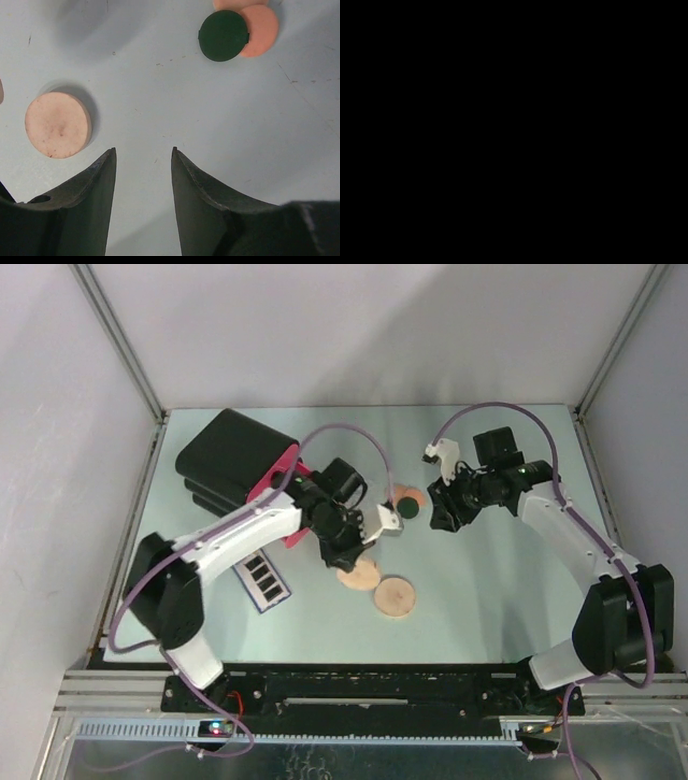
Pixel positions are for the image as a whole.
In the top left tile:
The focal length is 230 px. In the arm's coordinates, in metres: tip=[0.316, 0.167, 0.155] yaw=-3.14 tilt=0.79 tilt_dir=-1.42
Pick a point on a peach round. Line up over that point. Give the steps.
Peach round: at (260, 29)
Where the gripper would land: (160, 128)
Gap right in the image ≈ 0.107 m
Gap up in the image ≈ 0.111 m
Image right, in the arm's axes = (cos(yaw), sin(yaw)) = (cos(-3.14), sin(-3.14)) = (-1.000, -0.002)
Image up, in the arm's axes = (-sin(yaw), cos(yaw)) = (0.002, -1.000)
Move = gap right · image right + gap up · image up = 0.107 · (-1.000, -0.002) + 0.111 · (0.002, -1.000) = (-0.107, -0.111) m
Target = tip + move = (0.316, 0.167) + (-0.107, -0.111) = (0.209, 0.056) m
Distance to move = √((-0.107)² + (-0.111)²) = 0.154 m
Lined up before the move (within 0.02 m)? 0.154 ≥ 0.02, so no
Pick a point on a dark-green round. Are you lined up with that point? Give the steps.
Dark-green round: at (223, 36)
Where the gripper would land: (160, 128)
Gap right in the image ≈ 0.068 m
Gap up in the image ≈ 0.105 m
Image right, in the arm's axes = (cos(yaw), sin(yaw)) = (cos(-3.14), sin(-3.14)) = (-1.000, -0.002)
Image up, in the arm's axes = (-sin(yaw), cos(yaw)) = (0.002, -1.000)
Move = gap right · image right + gap up · image up = 0.068 · (-1.000, -0.002) + 0.105 · (0.002, -1.000) = (-0.068, -0.105) m
Target = tip + move = (0.316, 0.167) + (-0.068, -0.105) = (0.248, 0.062) m
Distance to move = √((-0.068)² + (-0.105)²) = 0.125 m
Lined up (within 0.02 m)? 0.125 ≥ 0.02, so no
